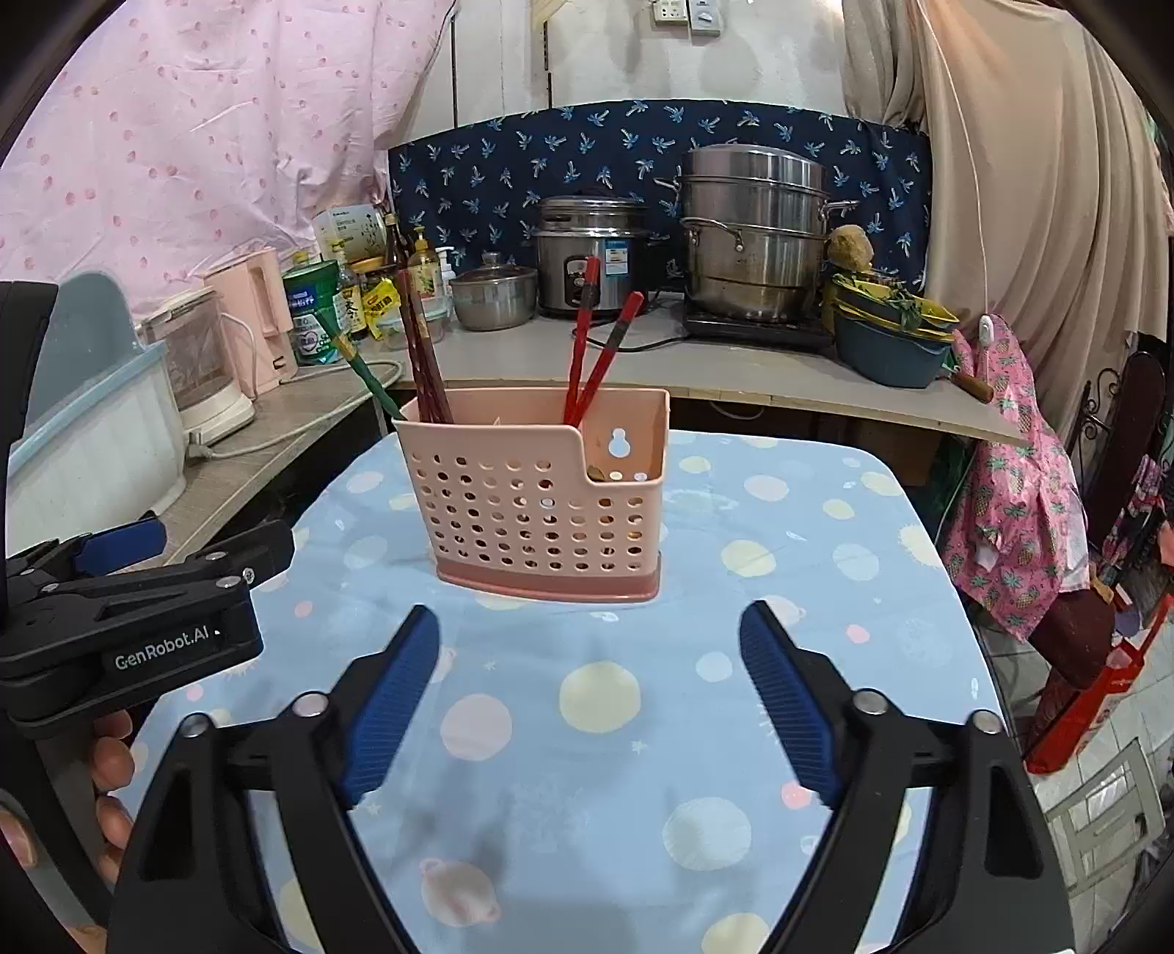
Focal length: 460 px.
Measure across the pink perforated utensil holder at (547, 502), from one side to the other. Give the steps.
True span ≈ 16.0 cm
Edge pixels: (531, 598), (533, 388)
Span in pixels = sqrt((533 - 531)^2 + (598 - 388)^2) = 210 px
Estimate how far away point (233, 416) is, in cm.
49.0
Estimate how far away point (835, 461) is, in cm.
48.8
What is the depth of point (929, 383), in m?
0.625
